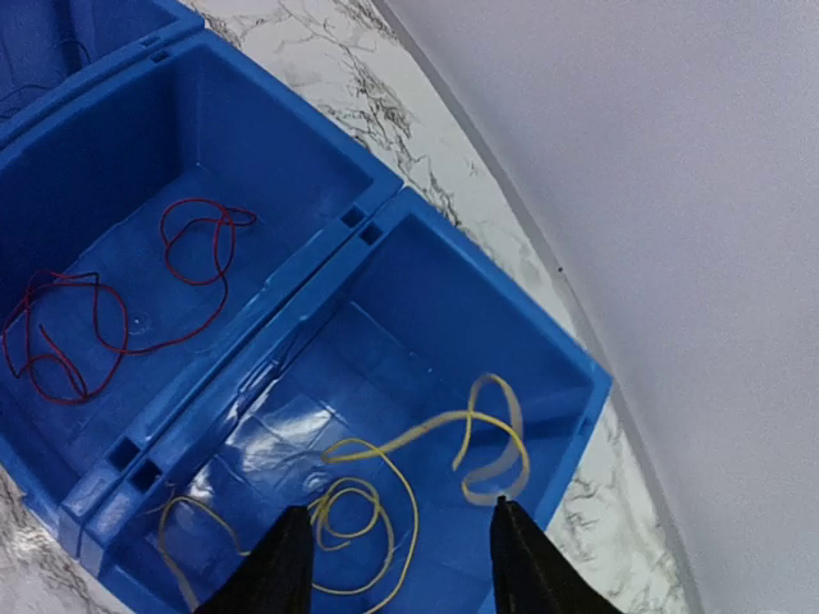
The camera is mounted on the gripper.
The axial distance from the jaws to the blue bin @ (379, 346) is 19.0 cm.
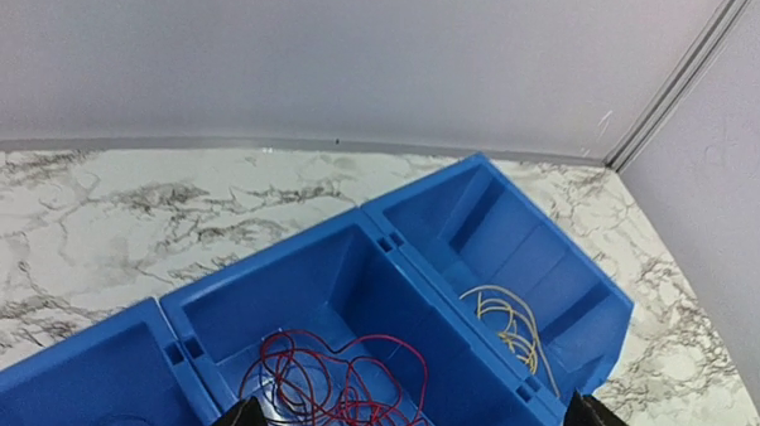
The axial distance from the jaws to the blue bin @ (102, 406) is 7.0 cm.
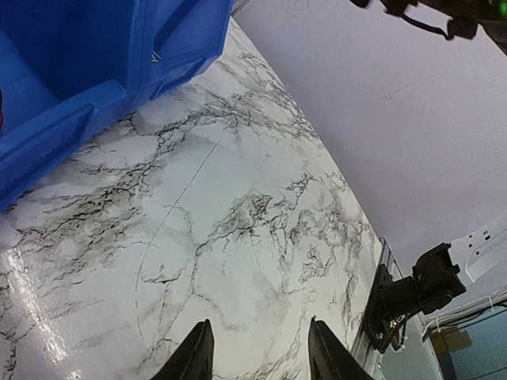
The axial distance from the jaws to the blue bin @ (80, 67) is 9.2 cm.
